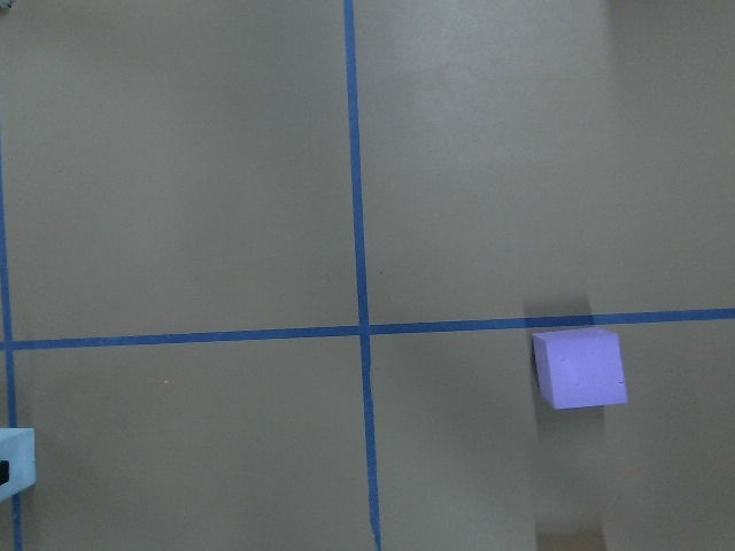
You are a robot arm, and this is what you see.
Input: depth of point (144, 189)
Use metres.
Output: approximately 0.566 metres
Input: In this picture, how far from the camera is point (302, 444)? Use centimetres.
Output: approximately 54.4 centimetres
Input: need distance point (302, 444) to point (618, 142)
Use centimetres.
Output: approximately 43.6 centimetres
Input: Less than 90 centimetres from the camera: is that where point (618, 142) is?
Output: yes
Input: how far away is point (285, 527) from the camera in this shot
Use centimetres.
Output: approximately 54.5 centimetres
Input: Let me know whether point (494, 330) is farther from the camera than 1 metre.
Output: no
